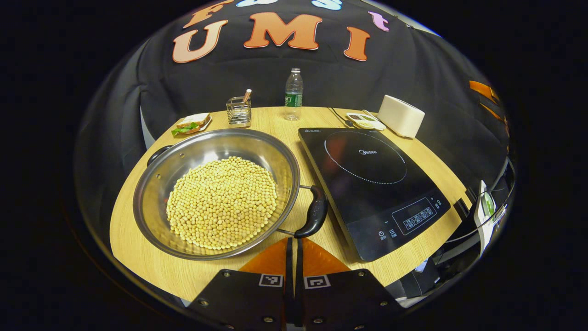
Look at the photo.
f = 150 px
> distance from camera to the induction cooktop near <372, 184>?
227 millimeters
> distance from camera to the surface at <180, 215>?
178 millimeters
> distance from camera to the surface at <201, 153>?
273 millimeters
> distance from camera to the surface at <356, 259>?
137 millimeters
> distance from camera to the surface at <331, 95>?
701 millimeters
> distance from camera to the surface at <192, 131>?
402 millimeters
